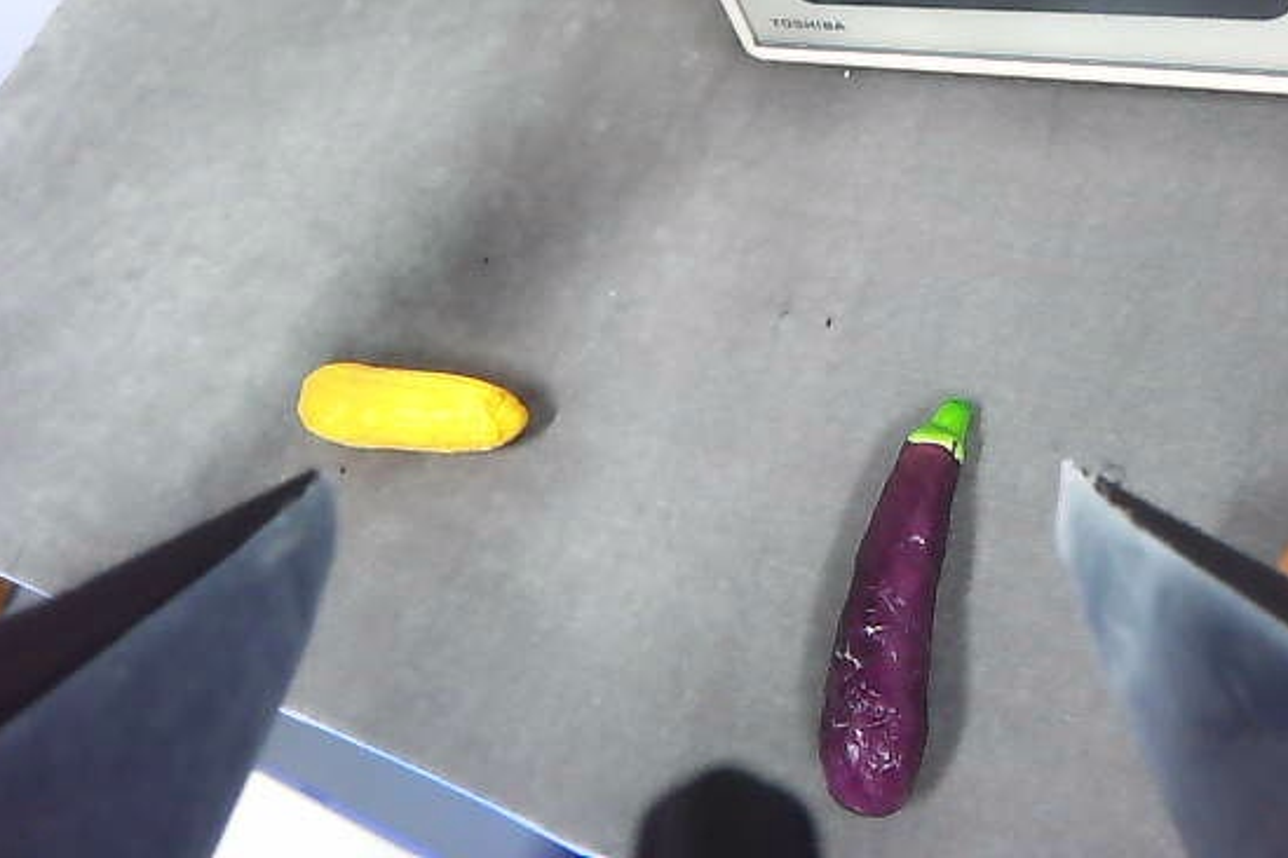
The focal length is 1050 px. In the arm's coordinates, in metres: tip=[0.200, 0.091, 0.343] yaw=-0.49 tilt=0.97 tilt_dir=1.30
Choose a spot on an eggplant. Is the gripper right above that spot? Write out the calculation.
Eggplant: at (873, 723)
Spot straight below the gripper: (966, 810)
Gap right in the picture ≈ -0.027 m
Gap up in the picture ≈ 0.025 m
Picture right, in the arm's axes = (cos(yaw), sin(yaw)) = (cos(-0.49), sin(-0.49)) = (0.882, -0.471)
Picture up, in the arm's axes = (-sin(yaw), cos(yaw)) = (0.471, 0.882)
Move = gap right × picture right + gap up × picture up = -0.027 × (0.882, -0.471) + 0.025 × (0.471, 0.882) = (-0.012, 0.035) m
Target = tip + move = (0.200, 0.091) + (-0.012, 0.035) = (0.188, 0.126) m
Distance to move = √((-0.012)² + 0.035²) = 0.037 m
Lined up (within 0.02 m)? 0.037 ≥ 0.02, so no
